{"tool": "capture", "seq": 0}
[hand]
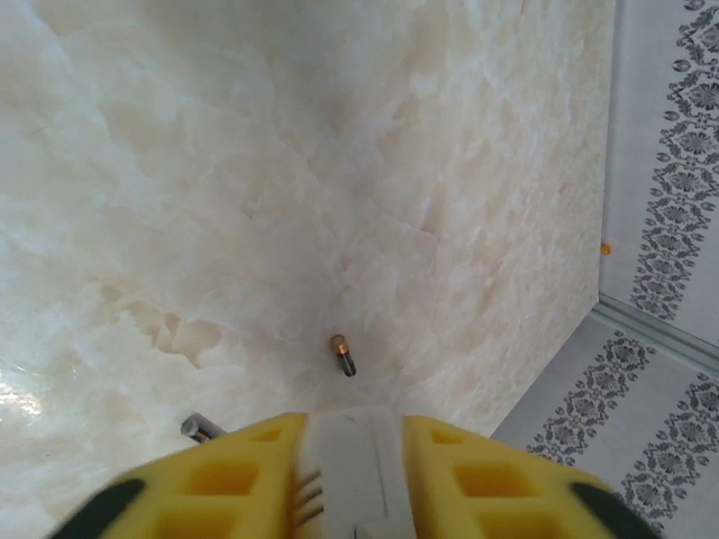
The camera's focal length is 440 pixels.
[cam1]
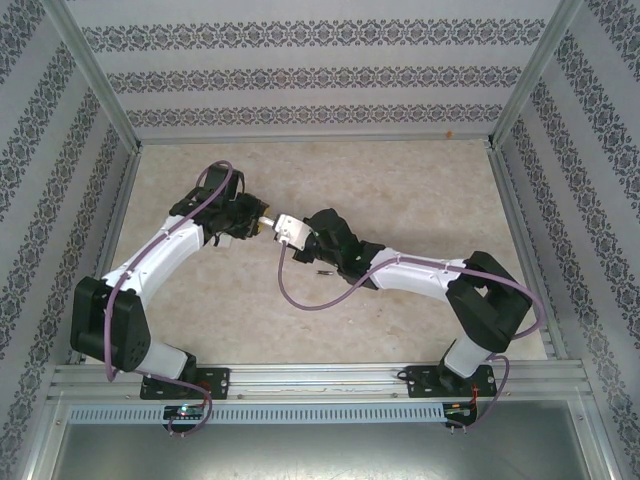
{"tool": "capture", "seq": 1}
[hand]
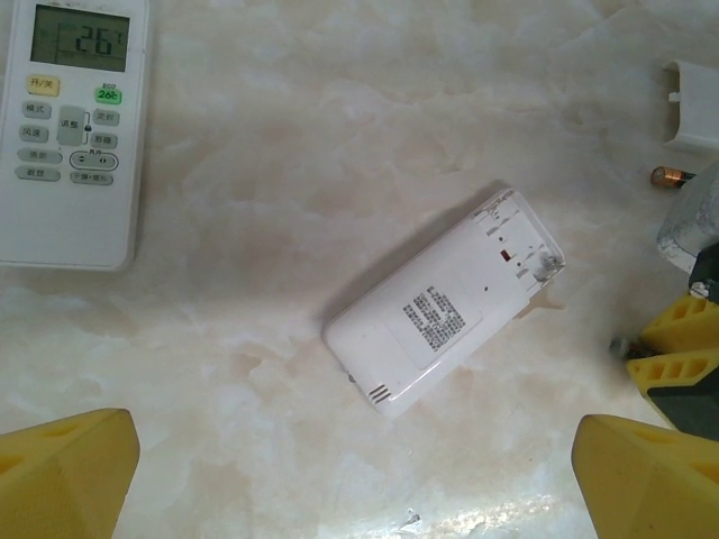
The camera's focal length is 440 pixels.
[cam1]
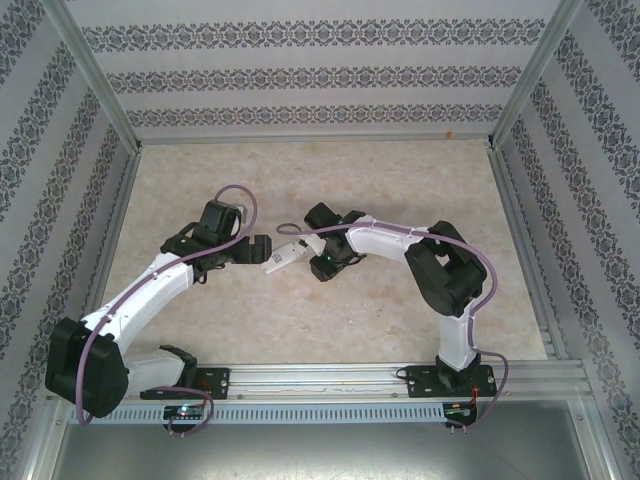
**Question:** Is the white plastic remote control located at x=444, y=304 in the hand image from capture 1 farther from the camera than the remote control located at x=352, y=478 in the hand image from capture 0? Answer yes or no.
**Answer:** yes

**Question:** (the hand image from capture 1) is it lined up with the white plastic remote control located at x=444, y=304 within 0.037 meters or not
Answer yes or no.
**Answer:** no

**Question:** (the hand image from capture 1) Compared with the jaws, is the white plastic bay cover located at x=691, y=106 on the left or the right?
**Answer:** right

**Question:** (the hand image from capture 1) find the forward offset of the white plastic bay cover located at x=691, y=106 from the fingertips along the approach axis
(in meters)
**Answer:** 0.220

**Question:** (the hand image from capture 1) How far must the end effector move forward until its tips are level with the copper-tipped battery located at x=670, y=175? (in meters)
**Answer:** 0.188

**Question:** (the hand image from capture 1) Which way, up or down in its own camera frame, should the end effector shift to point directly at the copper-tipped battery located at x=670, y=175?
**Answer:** up

